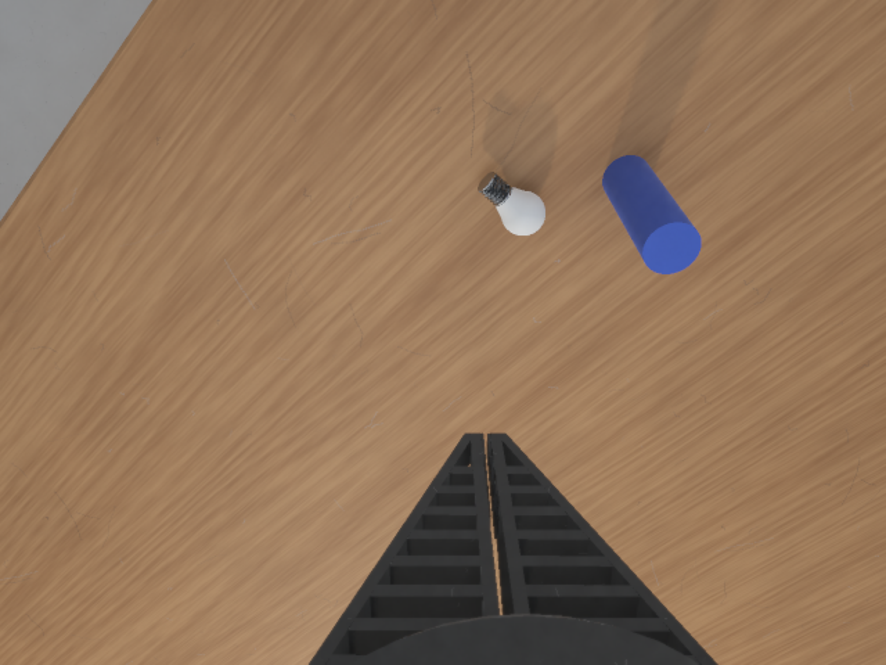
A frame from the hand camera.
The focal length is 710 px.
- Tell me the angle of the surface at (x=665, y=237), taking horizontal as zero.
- 0 deg
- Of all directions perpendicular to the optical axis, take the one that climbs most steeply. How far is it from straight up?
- 55 deg
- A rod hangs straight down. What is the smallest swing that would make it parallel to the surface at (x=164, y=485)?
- 90 deg
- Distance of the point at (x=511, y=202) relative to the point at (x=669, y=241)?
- 3 inches
